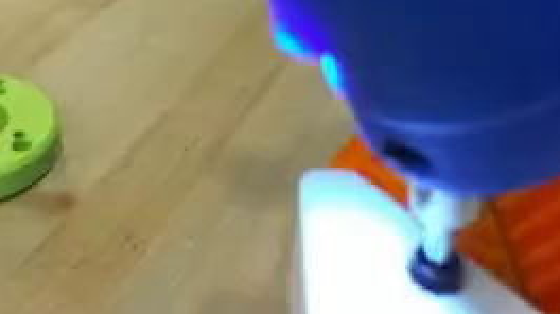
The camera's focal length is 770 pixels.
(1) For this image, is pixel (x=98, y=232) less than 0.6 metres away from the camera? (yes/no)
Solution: yes
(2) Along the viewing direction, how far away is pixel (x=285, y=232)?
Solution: 38.5 centimetres
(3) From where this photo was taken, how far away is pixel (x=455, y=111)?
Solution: 9.2 centimetres
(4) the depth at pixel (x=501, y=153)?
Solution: 9.9 centimetres
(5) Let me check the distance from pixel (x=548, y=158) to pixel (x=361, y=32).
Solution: 3.2 centimetres
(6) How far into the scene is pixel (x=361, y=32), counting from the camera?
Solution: 8.8 centimetres
